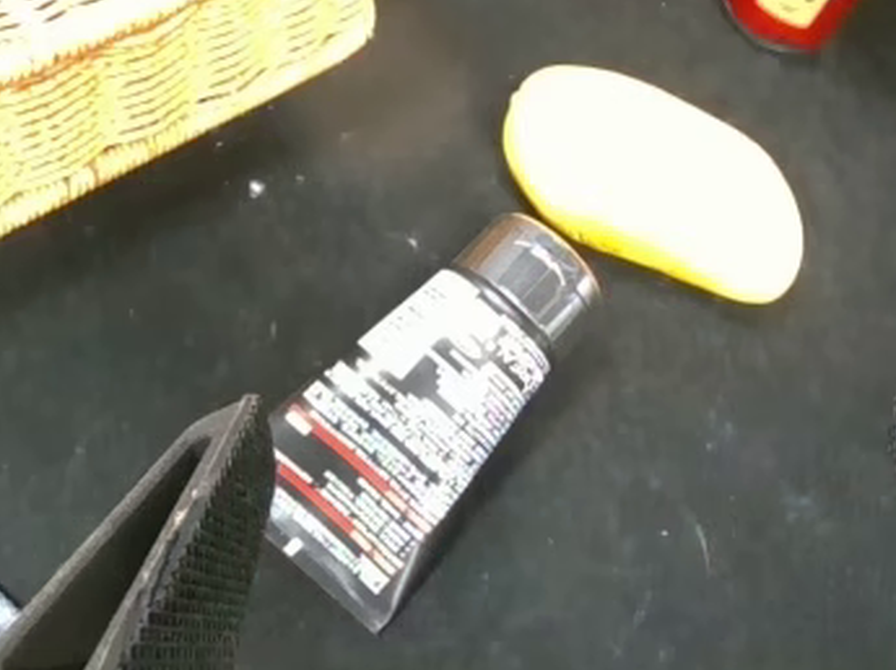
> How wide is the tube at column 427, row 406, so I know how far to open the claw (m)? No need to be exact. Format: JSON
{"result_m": 0.05}
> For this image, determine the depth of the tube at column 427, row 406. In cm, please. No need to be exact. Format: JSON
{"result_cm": 26}
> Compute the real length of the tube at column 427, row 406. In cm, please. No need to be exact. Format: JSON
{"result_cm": 13}
